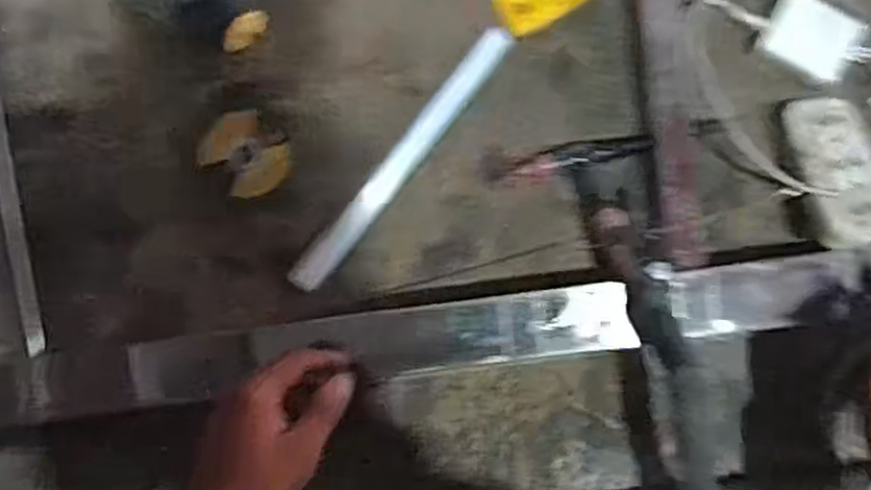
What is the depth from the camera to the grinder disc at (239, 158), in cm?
60.2
